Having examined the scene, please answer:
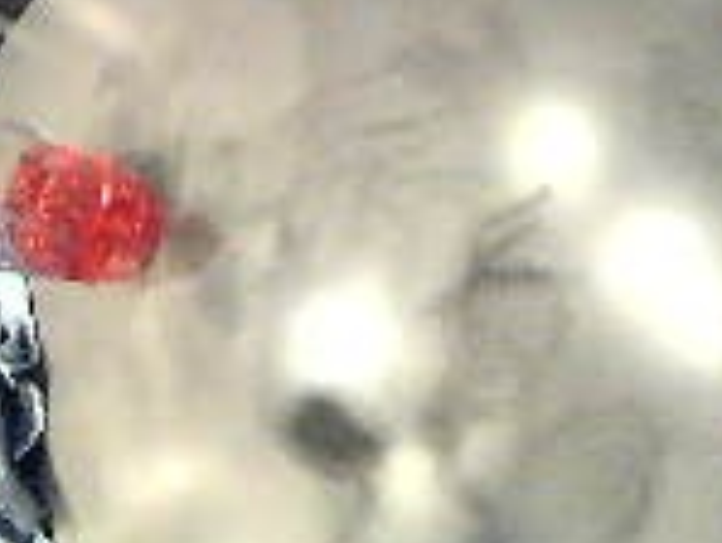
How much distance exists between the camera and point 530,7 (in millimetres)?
135

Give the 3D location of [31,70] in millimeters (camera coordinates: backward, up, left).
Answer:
(-274, 238, 360)

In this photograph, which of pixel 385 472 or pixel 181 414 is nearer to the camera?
pixel 385 472

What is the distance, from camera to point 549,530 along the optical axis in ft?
0.338

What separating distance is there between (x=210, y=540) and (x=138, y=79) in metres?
0.278

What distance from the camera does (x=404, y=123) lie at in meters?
0.142

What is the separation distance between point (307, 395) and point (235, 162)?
0.111 meters

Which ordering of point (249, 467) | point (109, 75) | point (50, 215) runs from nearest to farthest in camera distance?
point (50, 215), point (249, 467), point (109, 75)

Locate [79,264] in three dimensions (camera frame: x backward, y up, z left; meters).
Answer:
(-0.126, 0.004, 0.118)

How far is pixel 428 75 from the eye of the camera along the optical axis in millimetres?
143

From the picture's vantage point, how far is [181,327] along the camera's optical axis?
15.8 cm

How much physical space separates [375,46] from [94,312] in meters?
0.209

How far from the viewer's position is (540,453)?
110mm

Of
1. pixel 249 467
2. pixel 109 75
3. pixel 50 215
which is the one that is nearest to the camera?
pixel 50 215

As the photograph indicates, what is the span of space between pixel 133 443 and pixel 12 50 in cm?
58.2

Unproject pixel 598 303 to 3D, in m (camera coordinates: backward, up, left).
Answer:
(-0.113, -0.010, -0.080)

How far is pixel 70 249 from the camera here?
118mm

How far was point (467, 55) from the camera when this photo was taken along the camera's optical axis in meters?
0.139

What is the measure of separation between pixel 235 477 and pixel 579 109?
8.03 inches

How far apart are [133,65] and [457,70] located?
0.217 m

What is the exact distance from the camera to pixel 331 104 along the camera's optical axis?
0.153 meters

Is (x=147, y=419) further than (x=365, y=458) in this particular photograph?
Yes

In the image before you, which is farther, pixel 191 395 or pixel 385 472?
pixel 191 395
